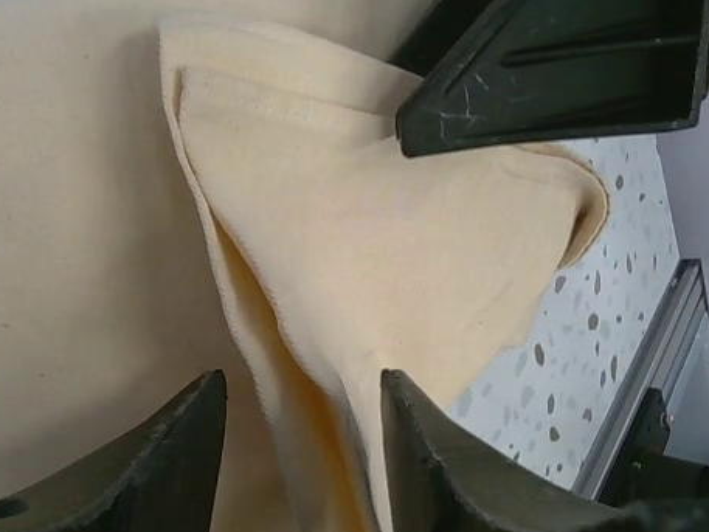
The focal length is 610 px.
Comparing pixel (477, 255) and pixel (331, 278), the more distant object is pixel (477, 255).
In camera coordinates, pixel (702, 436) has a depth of 767 mm.
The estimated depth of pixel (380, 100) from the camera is 189 mm.
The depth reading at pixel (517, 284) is 268 mm.
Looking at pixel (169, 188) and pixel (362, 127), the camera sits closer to pixel (169, 188).
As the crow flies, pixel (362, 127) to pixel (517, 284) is 119 mm.
